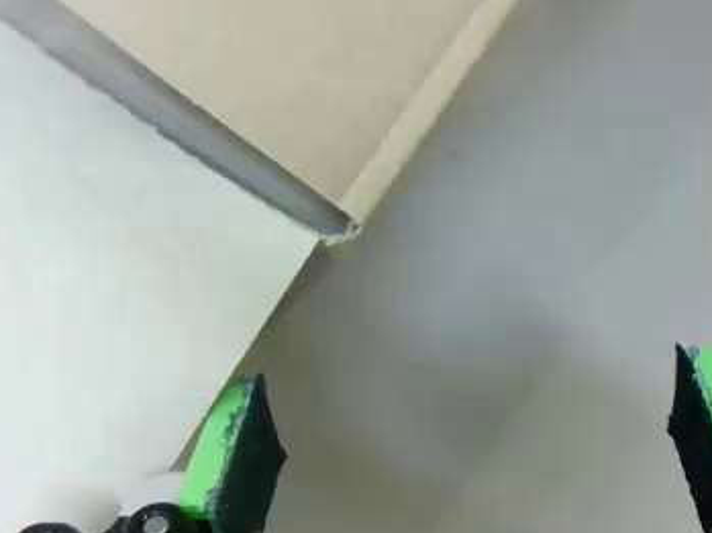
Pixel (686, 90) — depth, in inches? 10.0 inches
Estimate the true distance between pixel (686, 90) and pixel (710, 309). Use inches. 3.3 inches
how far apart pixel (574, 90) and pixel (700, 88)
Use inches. 2.1 inches
